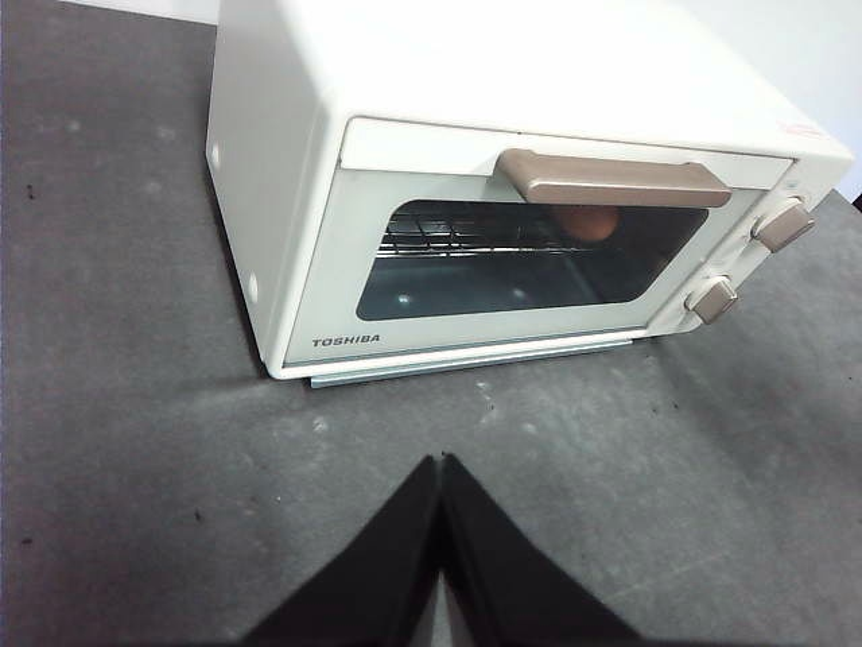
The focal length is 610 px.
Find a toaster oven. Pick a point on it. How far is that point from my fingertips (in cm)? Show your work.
Where the fingertips would meet: at (446, 471), depth ≈ 12.3 cm
Toaster oven: at (455, 182), depth ≈ 28.0 cm
Ahead = object depth - fingertip depth = 28.0 - 12.3 = 15.7 cm
Right of the fingertips ≈ 0.6 cm
Down from the fingertips ≈ -9.5 cm
Straight-line distance = √(ahead² + right² + down²) = √(15.7² + 0.6² + (-9.5)²) = 18.4 cm
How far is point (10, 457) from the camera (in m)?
0.30
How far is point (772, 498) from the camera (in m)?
0.46
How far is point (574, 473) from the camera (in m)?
0.41
